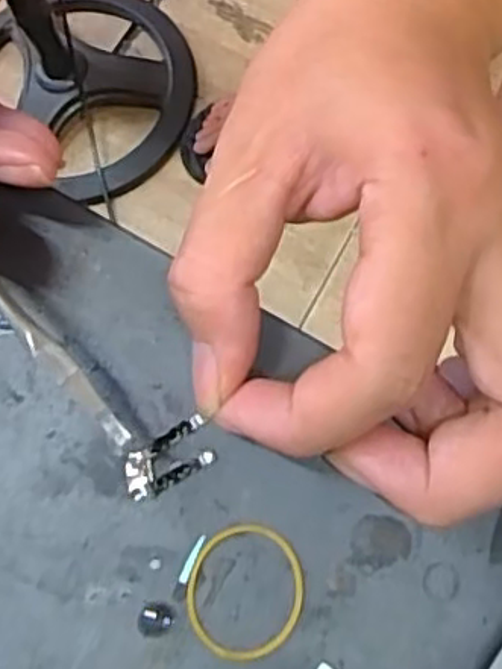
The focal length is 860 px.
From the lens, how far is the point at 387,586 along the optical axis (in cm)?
21.8

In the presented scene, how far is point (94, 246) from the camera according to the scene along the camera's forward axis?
24.2 cm

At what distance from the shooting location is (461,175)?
7.31 inches

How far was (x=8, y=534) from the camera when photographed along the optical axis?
0.741 feet

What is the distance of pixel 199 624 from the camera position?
0.22 m

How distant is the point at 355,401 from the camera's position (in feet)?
0.63

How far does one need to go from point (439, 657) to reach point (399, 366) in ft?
0.23

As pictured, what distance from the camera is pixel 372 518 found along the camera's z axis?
0.22 metres

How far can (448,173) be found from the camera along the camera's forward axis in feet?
0.61

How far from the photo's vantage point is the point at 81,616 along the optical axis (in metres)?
0.22

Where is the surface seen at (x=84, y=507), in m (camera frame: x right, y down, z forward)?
(-0.042, 0.041, 0.226)

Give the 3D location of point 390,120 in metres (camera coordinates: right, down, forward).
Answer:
(0.032, -0.049, 0.188)

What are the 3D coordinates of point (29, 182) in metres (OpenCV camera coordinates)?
(-0.057, -0.040, 0.219)
